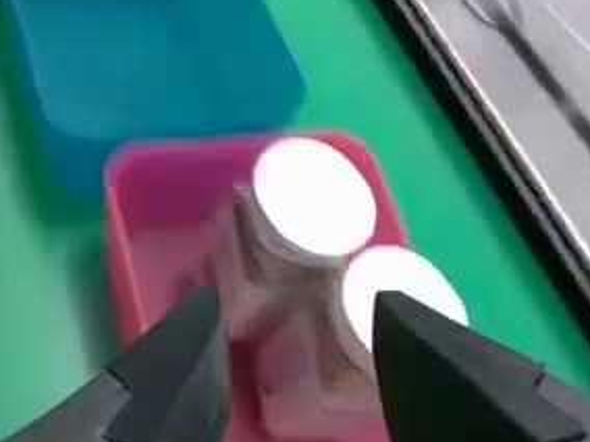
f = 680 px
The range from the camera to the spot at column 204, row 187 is 32.4 cm.
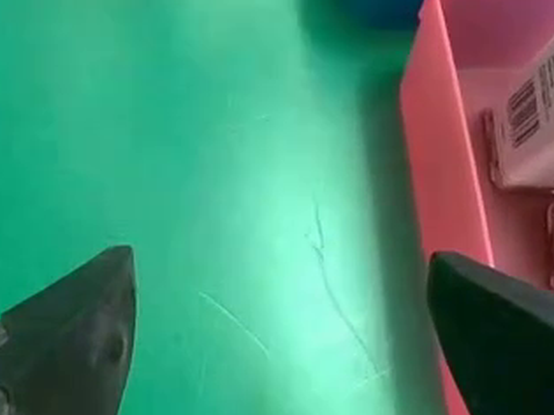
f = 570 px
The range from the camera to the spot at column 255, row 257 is 24.9 cm.
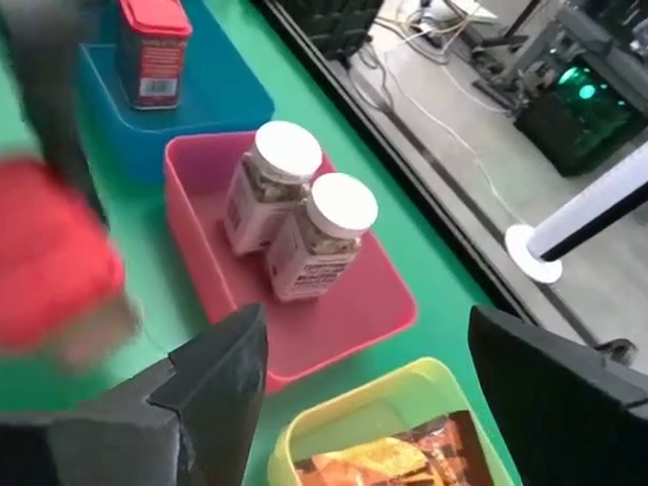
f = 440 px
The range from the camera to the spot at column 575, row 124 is 263.7 cm.
